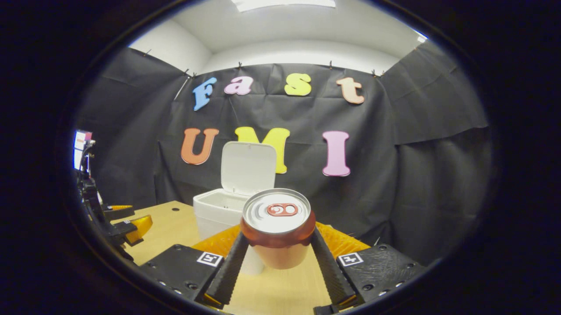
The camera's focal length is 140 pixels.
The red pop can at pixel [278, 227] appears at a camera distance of 92 millimetres.
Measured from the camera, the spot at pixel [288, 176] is 810 millimetres away.
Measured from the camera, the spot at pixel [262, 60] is 968 millimetres away.
